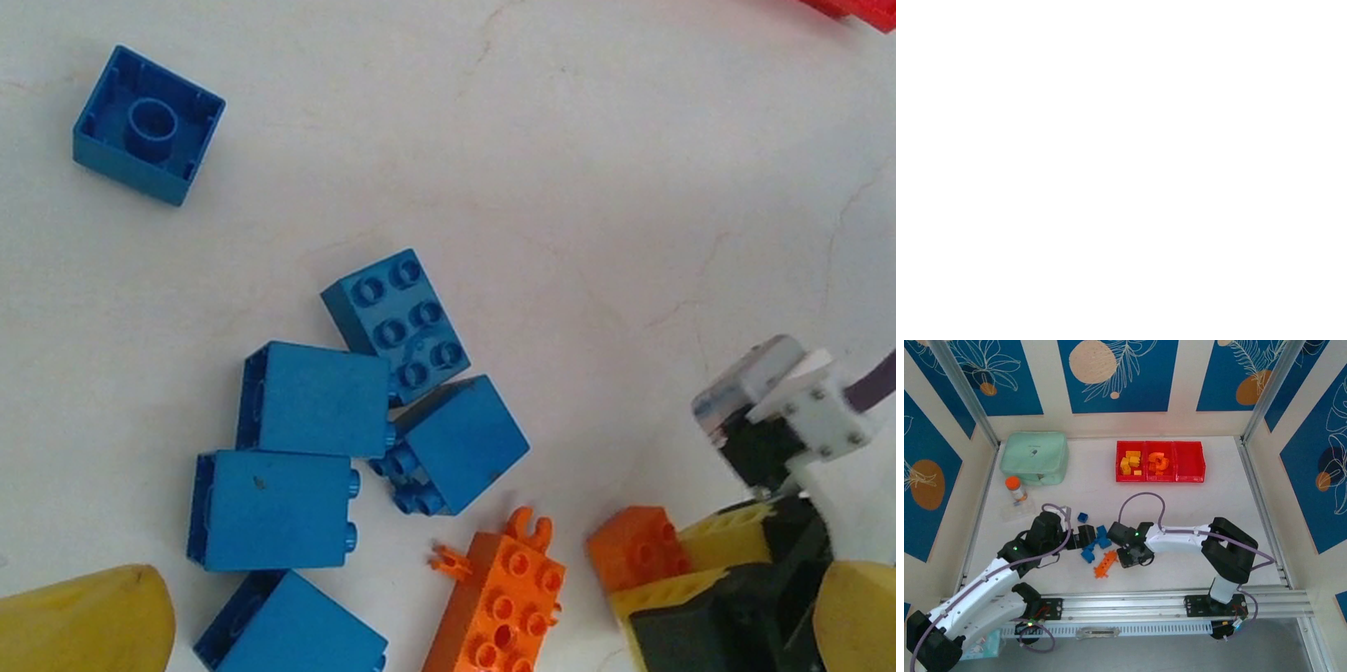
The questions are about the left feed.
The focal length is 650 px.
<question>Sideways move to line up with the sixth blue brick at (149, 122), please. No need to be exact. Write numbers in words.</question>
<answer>Left: four inches.</answer>
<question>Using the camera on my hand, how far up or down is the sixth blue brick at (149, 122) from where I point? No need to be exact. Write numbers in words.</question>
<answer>Up: two inches.</answer>
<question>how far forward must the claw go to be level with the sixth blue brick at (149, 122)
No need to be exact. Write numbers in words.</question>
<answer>Five inches.</answer>
